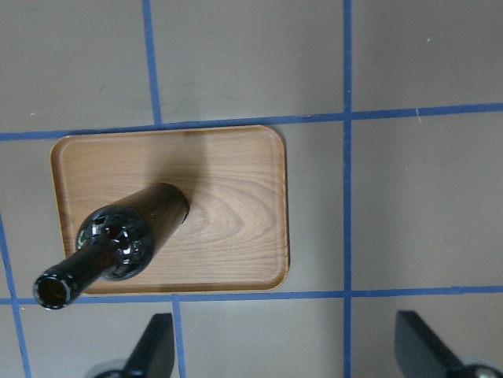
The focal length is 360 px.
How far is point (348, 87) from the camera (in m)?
0.449
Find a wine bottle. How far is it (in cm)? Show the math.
Position in the image: (119, 238)
Edge pixels: (94, 211), (124, 279)
Size in pixels = √((124 − 94)² + (279 − 211)²) = 74 px
Real size ≈ 6.8 cm
Depth = focal length × real size ÷ size in pixels = 360 × 6.8 ÷ 74 = 33.1 cm
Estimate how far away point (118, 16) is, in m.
0.448
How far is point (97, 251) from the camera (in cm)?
29.4
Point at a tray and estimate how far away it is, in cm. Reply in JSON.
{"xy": [229, 247], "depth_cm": 49.7}
